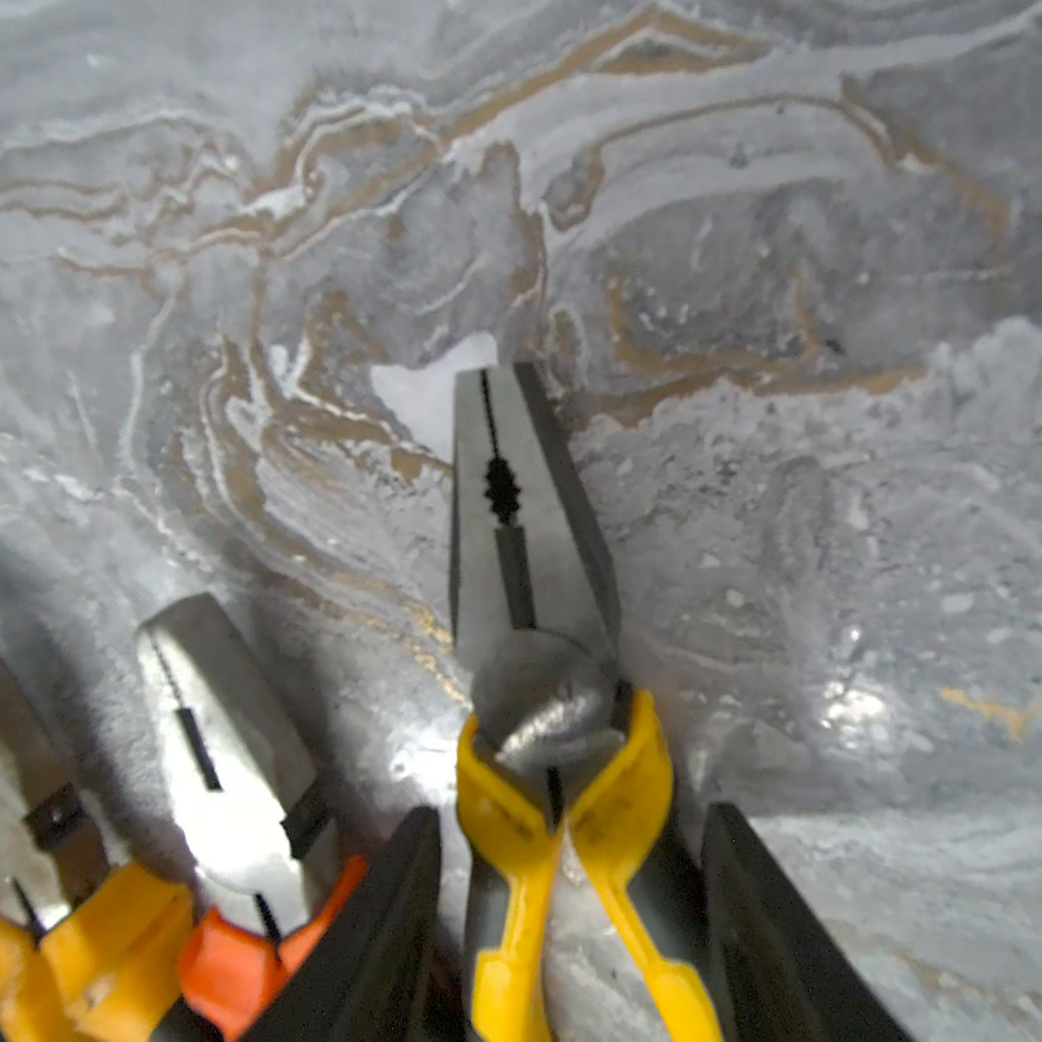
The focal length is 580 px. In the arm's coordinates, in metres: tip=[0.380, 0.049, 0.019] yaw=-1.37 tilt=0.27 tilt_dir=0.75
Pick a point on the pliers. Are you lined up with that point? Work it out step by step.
Pliers: pixel (564, 757)
Where the gripper would land: (580, 842)
Gap right in the picture ≈ -0.001 m
Gap up in the picture ≈ 0.020 m
Picture right, in the arm's axes = (cos(yaw), sin(yaw)) = (cos(-1.37), sin(-1.37)) = (0.199, -0.980)
Picture up, in the arm's axes = (-sin(yaw), cos(yaw)) = (0.980, 0.199)
Move = gap right × picture right + gap up × picture up = -0.001 × (0.199, -0.980) + 0.020 × (0.980, 0.199) = (0.019, 0.005) m
Goal = tip + move = (0.380, 0.049) + (0.019, 0.005) = (0.399, 0.054) m
Length of the move = √(0.019² + 0.005²) = 0.01965 m
Lined up (within 0.02 m)? 0.01965 < 0.02, so yes
